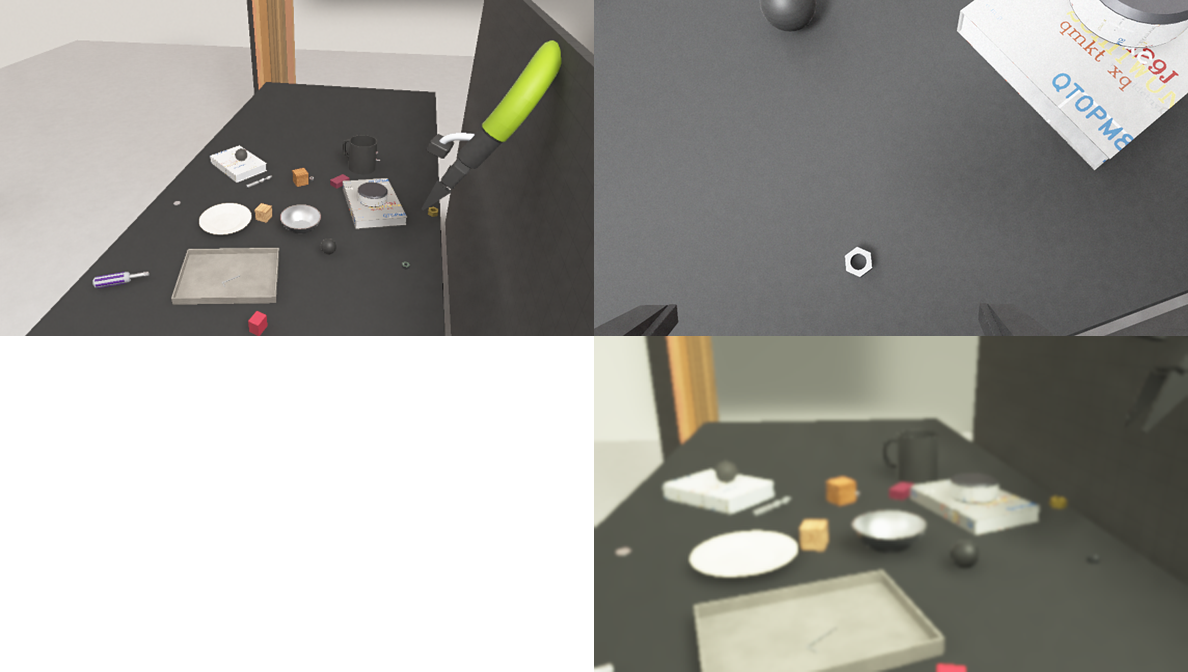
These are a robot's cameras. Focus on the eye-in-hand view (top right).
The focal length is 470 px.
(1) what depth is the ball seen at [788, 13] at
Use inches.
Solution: Estimated at 12.6 inches.
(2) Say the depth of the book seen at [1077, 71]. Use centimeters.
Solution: About 30.4 centimeters.
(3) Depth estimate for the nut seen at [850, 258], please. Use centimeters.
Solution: Looks like 29.3 centimeters.
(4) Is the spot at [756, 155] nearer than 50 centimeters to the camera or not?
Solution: yes
